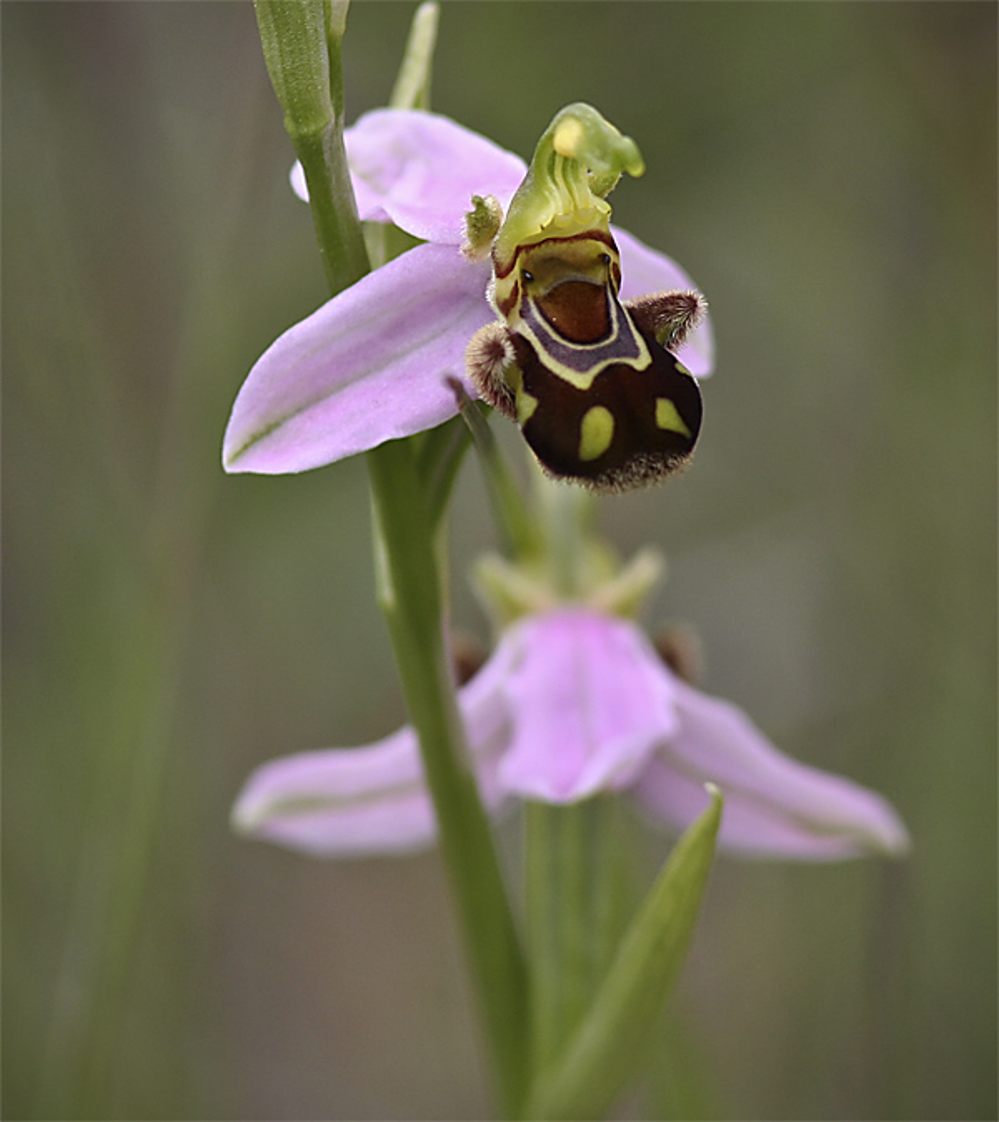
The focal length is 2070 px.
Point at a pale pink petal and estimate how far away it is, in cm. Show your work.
Pixel: (373, 784)
Opposite edges: (240, 831), (506, 728)
Apparent span = √((506 − 240)² + (831 − 728)²) = 285 px
Actual span ≈ 1.4 cm
Distance from the camera = focal length × actual span ÷ apparent span = 2070 × 1.4 ÷ 285 = 10.2 cm
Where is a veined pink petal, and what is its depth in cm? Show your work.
Pixel: (761, 791)
Opposite edges: (661, 748), (904, 848)
Apparent span = √((904 − 661)² + (848 − 748)²) = 263 px
Actual span ≈ 1.3 cm
Distance from the camera = focal length × actual span ÷ apparent span = 2070 × 1.3 ÷ 263 = 10.2 cm
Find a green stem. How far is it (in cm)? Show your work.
Pixel: (448, 756)
Opposite edges: (383, 446), (513, 1111)
Apparent span = √((513 − 383)² + (1111 − 446)²) = 678 px
Actual span ≈ 2.8 cm
Distance from the camera = focal length × actual span ÷ apparent span = 2070 × 2.8 ÷ 678 = 8.5 cm
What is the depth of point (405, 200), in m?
0.082
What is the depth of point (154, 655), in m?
0.112
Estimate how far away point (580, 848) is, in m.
0.094
